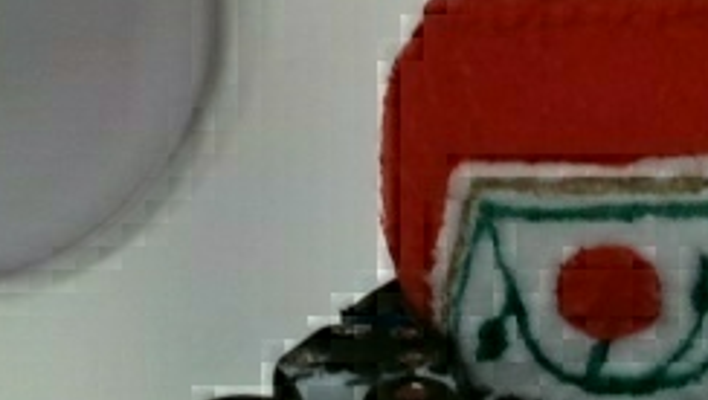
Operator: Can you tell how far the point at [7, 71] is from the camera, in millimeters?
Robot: 372 millimeters from the camera.
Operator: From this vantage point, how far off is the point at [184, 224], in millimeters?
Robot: Depth: 363 millimeters.
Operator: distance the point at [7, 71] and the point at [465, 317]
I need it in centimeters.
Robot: Looks like 28.5 centimeters.
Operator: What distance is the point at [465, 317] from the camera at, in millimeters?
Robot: Roughly 147 millimeters from the viewpoint.
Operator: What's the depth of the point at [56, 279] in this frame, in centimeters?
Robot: Maybe 36.3 centimeters.
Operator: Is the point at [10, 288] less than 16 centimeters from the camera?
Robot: no
